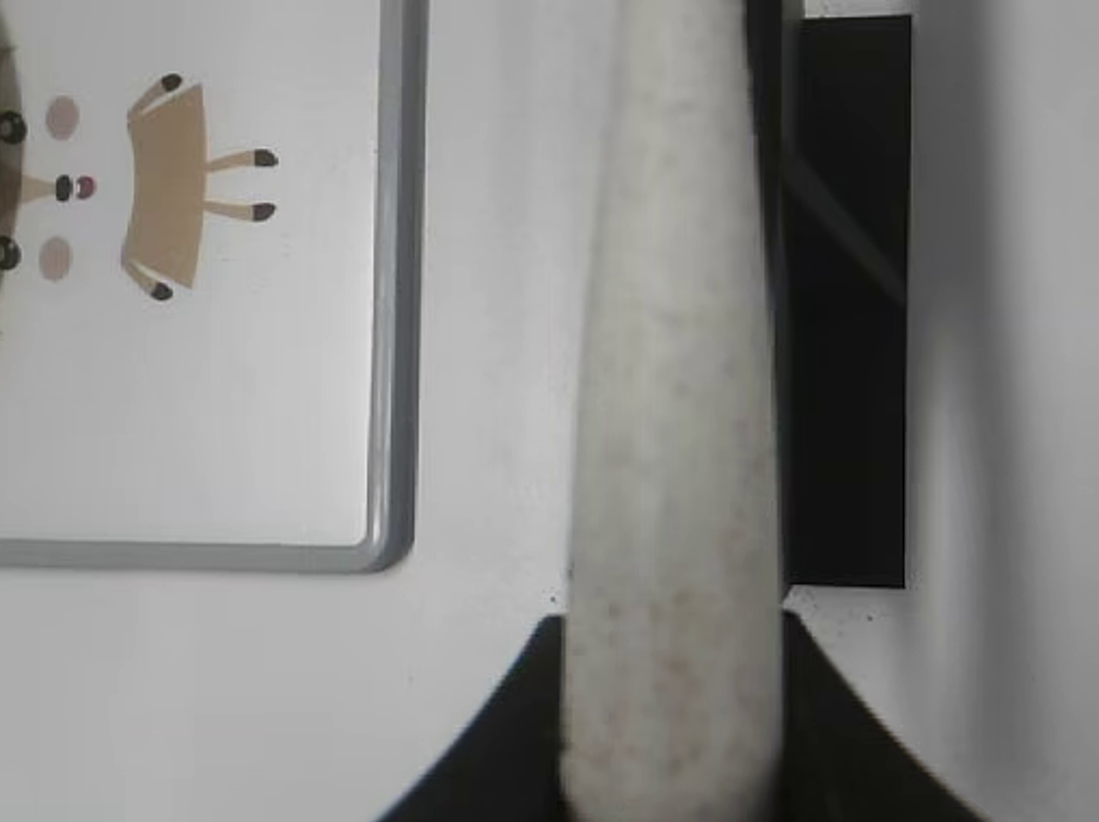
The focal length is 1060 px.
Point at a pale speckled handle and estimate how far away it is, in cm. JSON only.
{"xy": [670, 700], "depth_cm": 8.2}
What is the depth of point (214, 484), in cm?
31.4
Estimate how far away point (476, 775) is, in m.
0.08
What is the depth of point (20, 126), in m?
0.33
